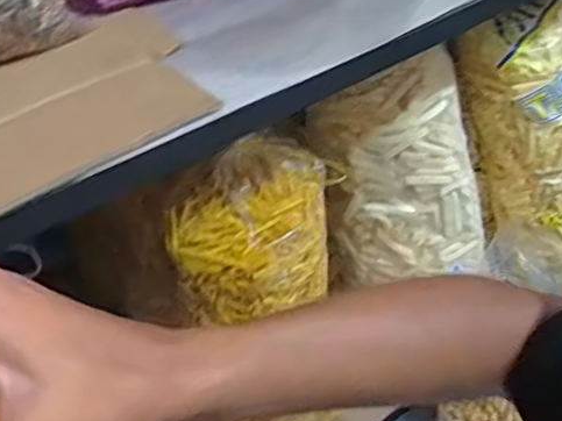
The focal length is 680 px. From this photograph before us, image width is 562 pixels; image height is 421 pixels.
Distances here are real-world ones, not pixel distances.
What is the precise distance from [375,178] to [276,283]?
27.3cm

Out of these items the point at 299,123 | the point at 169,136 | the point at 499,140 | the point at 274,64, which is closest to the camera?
the point at 169,136

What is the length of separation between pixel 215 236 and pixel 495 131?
60.2 cm

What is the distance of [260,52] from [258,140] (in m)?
0.132

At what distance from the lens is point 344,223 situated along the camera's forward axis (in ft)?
3.517

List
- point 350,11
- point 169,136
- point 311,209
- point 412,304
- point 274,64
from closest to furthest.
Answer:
point 412,304, point 169,136, point 274,64, point 350,11, point 311,209

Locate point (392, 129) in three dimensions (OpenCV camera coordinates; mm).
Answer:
(158, -115, 956)

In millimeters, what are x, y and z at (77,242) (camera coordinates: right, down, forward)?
(-371, 58, 1287)

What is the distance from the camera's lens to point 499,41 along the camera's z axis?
3.342 feet

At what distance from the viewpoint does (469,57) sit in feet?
3.484

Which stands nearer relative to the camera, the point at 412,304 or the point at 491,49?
the point at 412,304

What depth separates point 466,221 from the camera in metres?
1.077

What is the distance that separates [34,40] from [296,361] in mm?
439

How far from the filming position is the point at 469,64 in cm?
107.2

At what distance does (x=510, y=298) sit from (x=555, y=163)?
75.9 centimetres

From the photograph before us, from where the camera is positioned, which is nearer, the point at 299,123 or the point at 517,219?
the point at 299,123

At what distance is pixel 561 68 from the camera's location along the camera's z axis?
1050mm

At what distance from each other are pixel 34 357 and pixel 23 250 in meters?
0.431

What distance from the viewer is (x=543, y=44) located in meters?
1.027

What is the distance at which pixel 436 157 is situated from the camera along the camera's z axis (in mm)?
992

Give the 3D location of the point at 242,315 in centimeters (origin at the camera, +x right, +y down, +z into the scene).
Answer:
(-4.5, 12.5, 81.7)

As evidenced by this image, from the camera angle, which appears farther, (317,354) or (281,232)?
(281,232)

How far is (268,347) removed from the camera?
34.9cm
